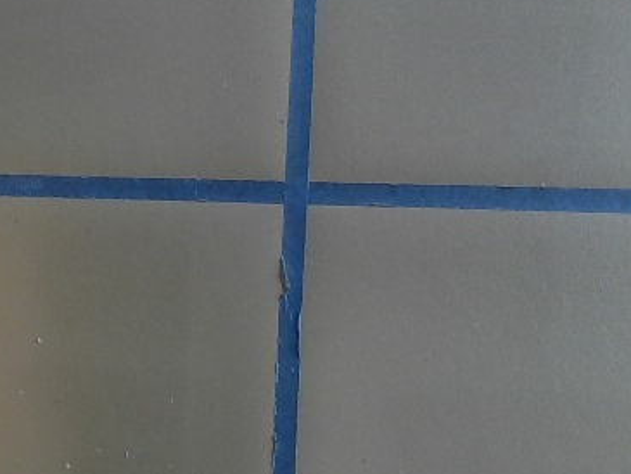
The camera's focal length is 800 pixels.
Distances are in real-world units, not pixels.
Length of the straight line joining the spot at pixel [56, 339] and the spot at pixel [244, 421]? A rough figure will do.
9 cm
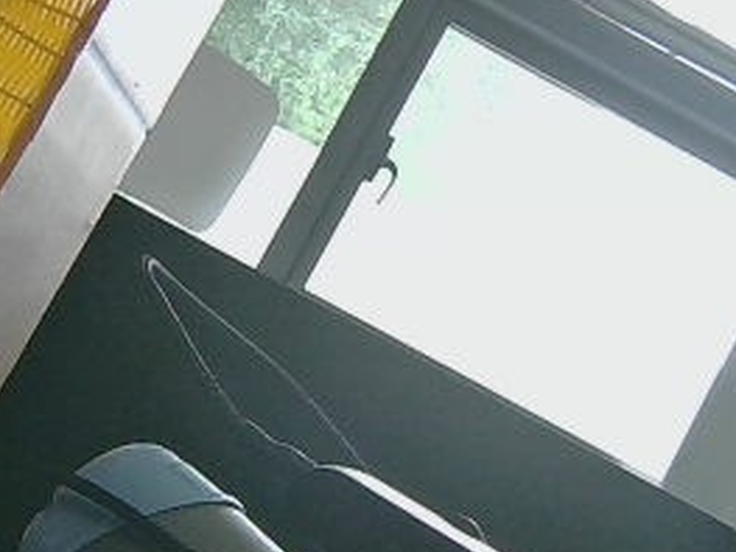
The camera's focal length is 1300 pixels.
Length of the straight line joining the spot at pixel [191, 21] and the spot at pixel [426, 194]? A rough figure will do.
160 cm
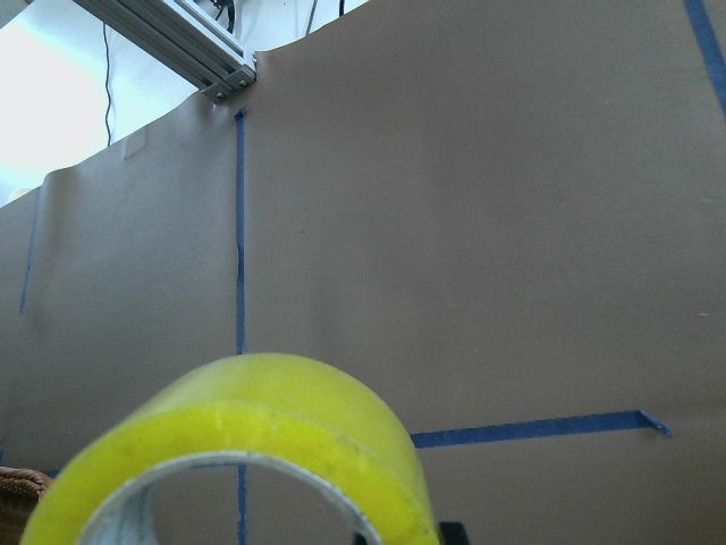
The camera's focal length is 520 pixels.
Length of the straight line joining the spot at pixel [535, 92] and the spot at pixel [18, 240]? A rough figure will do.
74 cm
